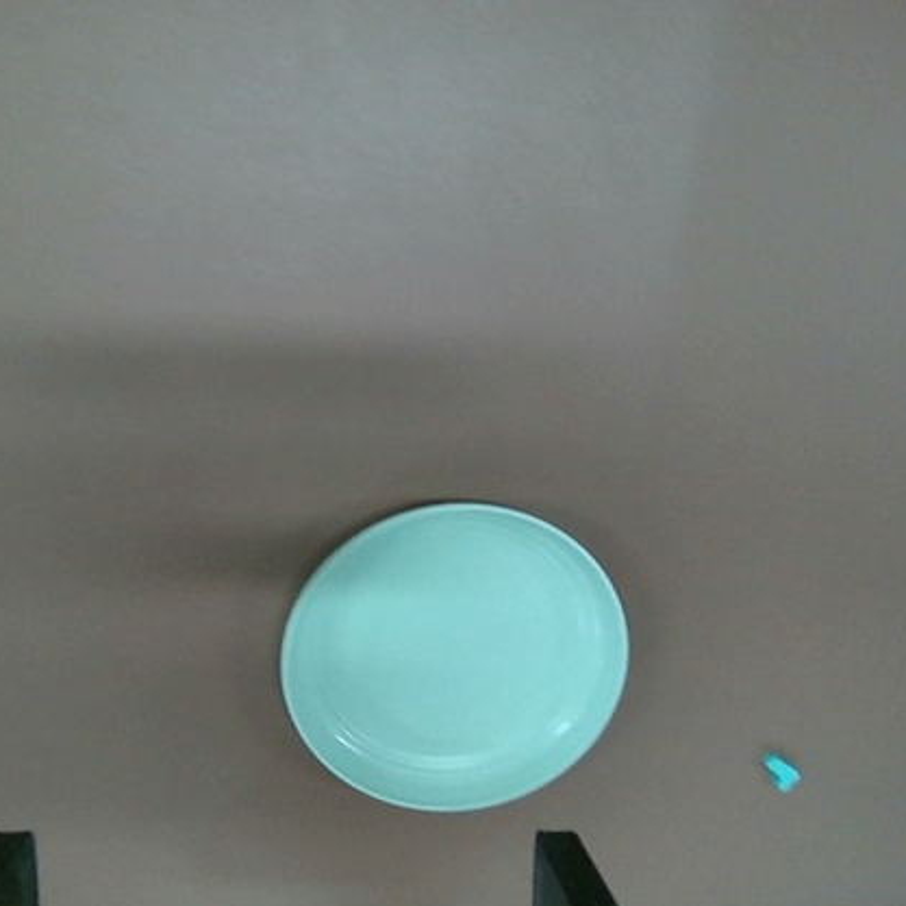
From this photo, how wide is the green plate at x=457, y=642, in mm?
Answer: 197 millimeters
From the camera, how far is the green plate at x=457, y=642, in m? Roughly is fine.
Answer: 0.50 meters
